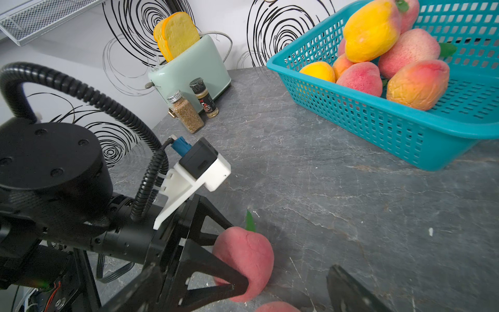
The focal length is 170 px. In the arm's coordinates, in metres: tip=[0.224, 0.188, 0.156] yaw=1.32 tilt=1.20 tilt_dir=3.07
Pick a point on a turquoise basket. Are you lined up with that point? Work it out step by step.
Turquoise basket: at (364, 116)
Spot straight below the gripper: (299, 285)
Gap right in the image ≈ 0.130 m
Gap up in the image ≈ 0.171 m
Image right, in the arm's axes = (cos(yaw), sin(yaw)) = (cos(1.32), sin(1.32)) = (0.248, 0.969)
Image up, in the arm's axes = (-sin(yaw), cos(yaw)) = (-0.969, 0.248)
Move = gap right × image right + gap up × image up = 0.130 × (0.248, 0.969) + 0.171 × (-0.969, 0.248) = (-0.133, 0.168) m
Goal = tip + move = (0.224, 0.188) + (-0.133, 0.168) = (0.091, 0.356) m
Length of the move = √((-0.133)² + 0.168²) = 0.214 m
Lined up (within 0.02 m)? 0.214 ≥ 0.02, so no
